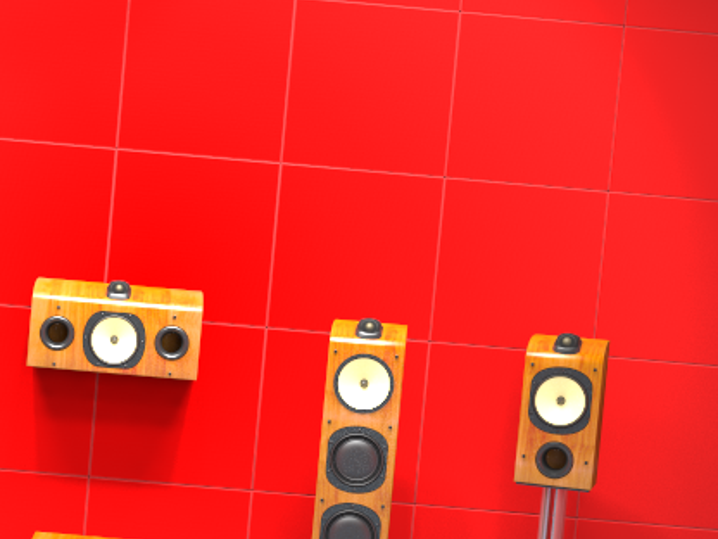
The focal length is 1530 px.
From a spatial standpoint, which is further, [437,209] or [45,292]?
[437,209]

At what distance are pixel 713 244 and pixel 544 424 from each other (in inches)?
38.8

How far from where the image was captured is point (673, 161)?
484cm

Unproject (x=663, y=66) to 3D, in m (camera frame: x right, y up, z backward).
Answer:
(0.91, 0.61, -4.85)

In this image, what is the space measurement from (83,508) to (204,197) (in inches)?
39.9

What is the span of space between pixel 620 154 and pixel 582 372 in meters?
0.89

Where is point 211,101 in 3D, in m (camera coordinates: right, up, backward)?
(-0.45, 0.51, -4.65)

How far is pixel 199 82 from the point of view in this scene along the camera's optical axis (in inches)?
183

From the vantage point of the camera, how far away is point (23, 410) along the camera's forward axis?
14.9ft

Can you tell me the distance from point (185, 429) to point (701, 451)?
1.58 m

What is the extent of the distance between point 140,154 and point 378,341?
100cm

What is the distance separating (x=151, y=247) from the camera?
4.61m

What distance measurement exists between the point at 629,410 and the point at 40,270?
72.7 inches

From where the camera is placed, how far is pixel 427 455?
4716 mm

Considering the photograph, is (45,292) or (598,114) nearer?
(45,292)

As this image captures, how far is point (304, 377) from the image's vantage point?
15.3 feet

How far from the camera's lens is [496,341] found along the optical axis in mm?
4754

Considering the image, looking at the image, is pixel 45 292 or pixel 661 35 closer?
pixel 45 292

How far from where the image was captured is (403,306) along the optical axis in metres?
4.72

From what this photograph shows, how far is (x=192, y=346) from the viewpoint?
439 centimetres

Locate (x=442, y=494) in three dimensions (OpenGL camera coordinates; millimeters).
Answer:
(254, -689, -4716)
